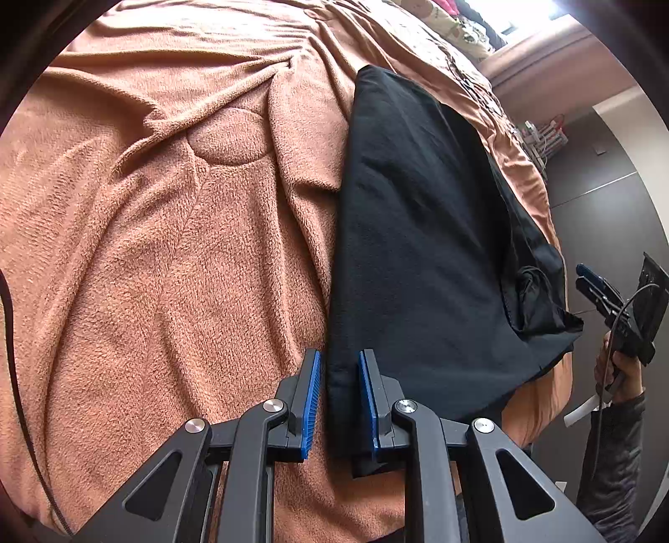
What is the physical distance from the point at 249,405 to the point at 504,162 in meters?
0.59

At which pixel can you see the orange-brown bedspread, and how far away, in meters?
(167, 234), 0.096 meters

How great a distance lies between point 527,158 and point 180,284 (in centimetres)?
79.0

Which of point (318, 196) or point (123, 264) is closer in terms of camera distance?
point (123, 264)

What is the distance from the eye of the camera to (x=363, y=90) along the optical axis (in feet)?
0.54

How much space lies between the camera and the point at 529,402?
242mm

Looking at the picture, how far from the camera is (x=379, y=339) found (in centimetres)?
13.0

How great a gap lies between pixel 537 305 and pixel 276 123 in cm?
29.7

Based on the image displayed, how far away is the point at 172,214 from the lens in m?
0.10

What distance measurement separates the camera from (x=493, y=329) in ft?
0.60

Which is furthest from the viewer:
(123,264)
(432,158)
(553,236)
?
(553,236)

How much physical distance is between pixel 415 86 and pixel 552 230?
2.004 feet

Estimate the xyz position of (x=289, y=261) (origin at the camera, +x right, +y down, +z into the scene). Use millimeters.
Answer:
(-23, -14, 126)

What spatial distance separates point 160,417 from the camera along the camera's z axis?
0.08 metres

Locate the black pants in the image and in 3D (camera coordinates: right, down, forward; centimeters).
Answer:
(422, 234), at (5.7, -3.6, 15.9)

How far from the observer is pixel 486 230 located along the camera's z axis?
200 mm

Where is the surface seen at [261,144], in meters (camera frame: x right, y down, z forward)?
(-0.044, -0.087, 0.131)

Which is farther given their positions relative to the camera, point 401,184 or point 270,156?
point 401,184

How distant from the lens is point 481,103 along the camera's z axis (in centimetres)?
43.3
